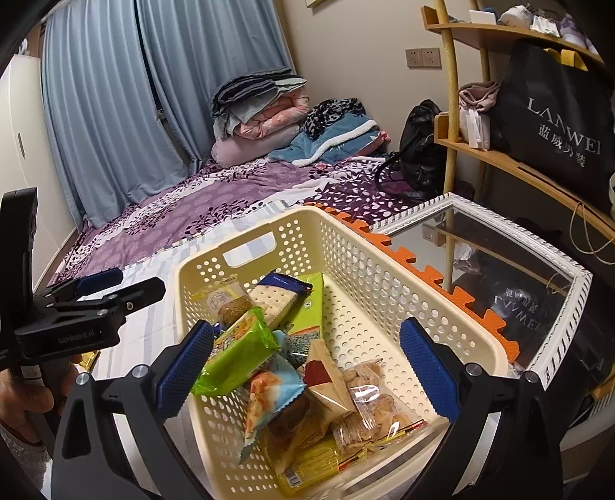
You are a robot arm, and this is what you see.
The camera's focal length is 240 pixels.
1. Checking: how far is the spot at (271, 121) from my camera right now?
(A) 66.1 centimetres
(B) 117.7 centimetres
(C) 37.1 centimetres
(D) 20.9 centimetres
(B)
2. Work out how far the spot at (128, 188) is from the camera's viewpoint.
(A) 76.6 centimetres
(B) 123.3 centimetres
(B)
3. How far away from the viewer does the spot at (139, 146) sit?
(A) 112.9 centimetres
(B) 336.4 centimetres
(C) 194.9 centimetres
(A)
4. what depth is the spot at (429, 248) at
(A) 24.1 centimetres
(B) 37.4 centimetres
(B)
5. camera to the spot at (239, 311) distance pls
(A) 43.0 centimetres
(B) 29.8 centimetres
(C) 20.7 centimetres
(C)
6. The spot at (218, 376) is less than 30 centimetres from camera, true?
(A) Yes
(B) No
(A)
